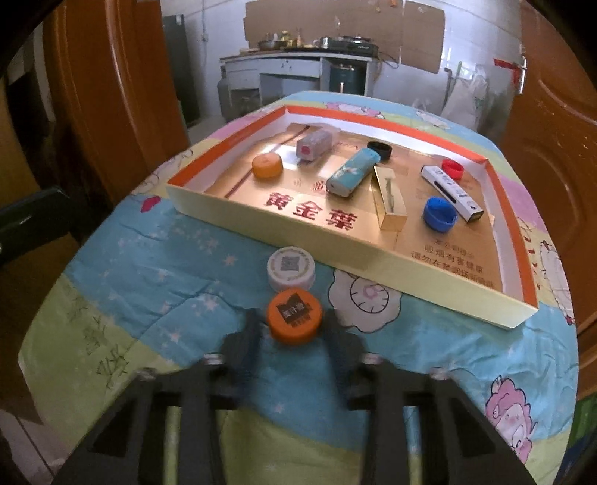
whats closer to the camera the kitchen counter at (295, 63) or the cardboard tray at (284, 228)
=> cardboard tray
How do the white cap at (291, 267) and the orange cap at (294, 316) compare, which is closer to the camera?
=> orange cap
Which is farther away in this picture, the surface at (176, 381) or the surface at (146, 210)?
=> surface at (146, 210)
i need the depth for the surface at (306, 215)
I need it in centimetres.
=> 17.9
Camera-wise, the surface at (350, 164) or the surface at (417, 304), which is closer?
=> surface at (417, 304)
